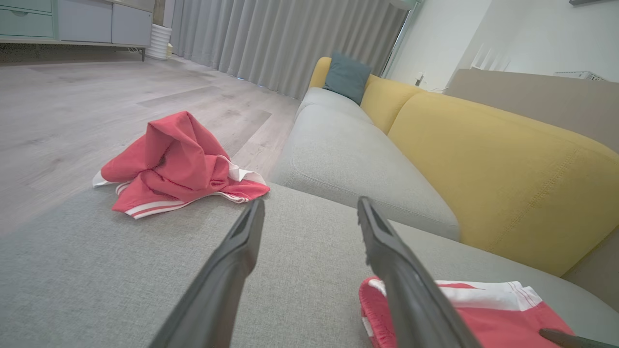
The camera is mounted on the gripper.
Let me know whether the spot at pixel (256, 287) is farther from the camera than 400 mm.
no
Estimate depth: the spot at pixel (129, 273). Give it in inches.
Estimated at 8.2 in.
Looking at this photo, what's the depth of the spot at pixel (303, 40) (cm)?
Somewhere near 323.8 cm.
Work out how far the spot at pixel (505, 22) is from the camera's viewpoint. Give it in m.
1.472 m.
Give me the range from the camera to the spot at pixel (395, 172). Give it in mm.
765 mm.
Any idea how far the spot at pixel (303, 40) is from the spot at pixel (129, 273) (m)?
roughly 3.671 m
